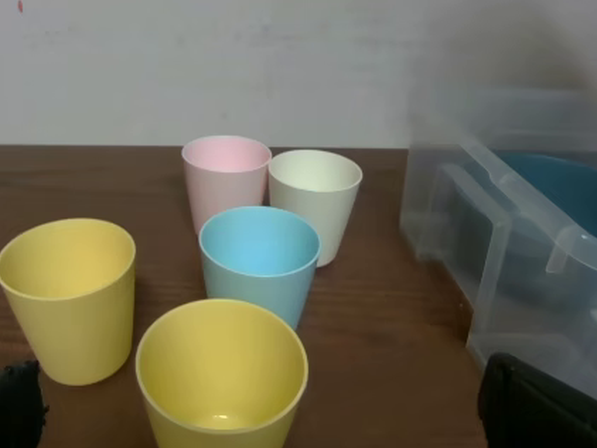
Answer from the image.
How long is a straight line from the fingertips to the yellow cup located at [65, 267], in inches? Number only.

9.1

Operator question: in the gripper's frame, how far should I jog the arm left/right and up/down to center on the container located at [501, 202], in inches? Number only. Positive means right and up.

(+6.3, -1.9)

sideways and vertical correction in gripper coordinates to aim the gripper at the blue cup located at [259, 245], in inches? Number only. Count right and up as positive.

(+0.2, -3.4)

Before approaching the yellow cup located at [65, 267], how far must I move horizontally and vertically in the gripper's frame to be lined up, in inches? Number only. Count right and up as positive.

(-4.7, -3.3)

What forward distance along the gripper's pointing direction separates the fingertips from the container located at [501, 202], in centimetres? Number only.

19.9

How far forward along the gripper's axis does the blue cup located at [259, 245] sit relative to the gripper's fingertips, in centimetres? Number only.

21.1

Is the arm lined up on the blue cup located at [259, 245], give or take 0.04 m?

no

